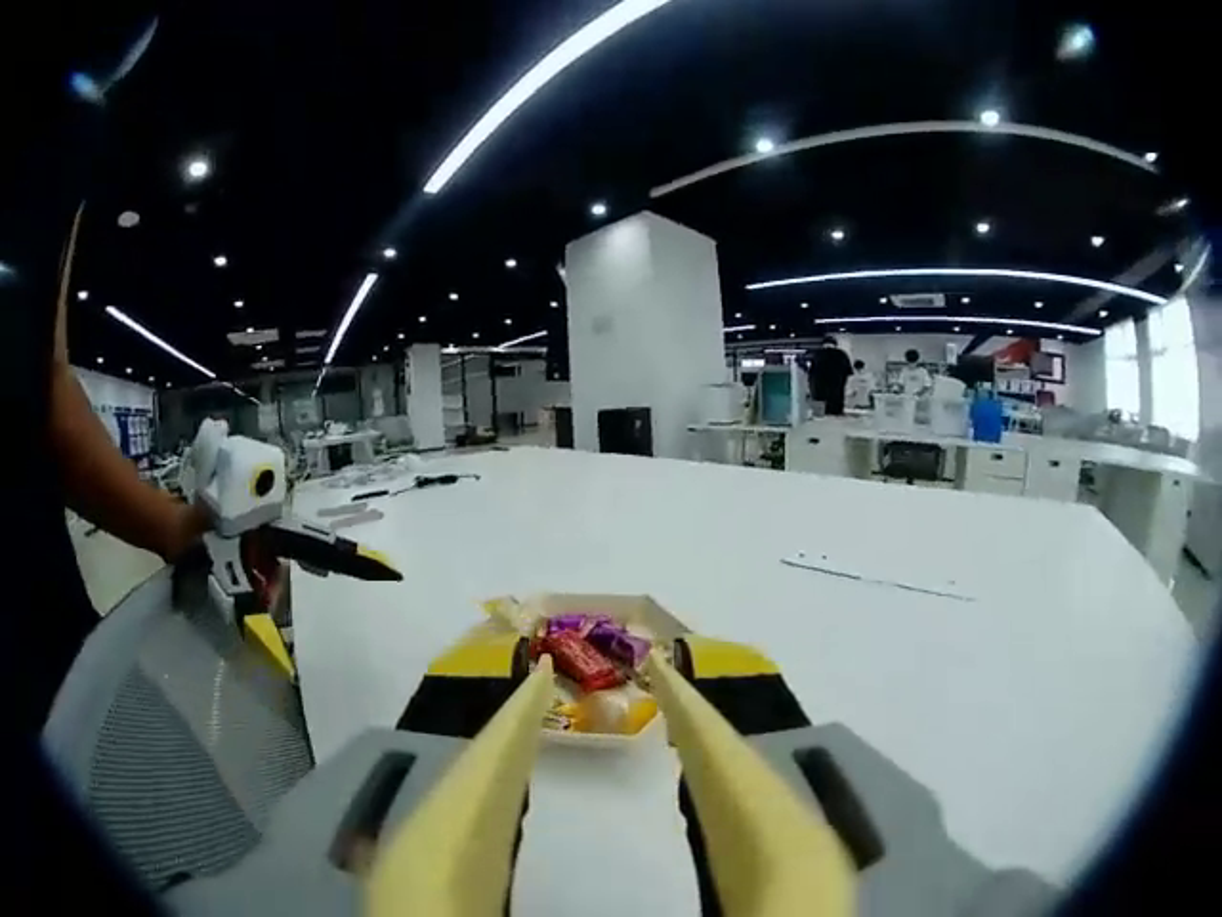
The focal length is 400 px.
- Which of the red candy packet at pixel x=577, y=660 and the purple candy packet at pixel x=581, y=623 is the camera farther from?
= purple candy packet
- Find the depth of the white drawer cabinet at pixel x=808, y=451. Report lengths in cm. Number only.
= 223.2
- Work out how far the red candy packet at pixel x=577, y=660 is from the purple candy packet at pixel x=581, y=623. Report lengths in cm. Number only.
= 7.3
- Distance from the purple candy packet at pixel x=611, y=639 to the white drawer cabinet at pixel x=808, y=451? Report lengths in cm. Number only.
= 228.0
